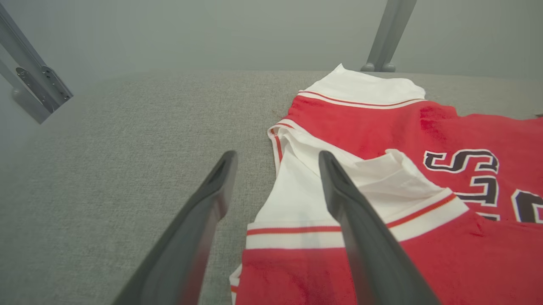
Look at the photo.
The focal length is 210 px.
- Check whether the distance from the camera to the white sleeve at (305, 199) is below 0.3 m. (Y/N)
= Y
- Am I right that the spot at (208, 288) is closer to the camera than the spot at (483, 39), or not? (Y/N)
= Y
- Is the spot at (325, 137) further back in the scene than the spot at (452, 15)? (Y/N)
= N
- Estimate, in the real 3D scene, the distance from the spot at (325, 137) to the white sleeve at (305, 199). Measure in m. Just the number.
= 0.073
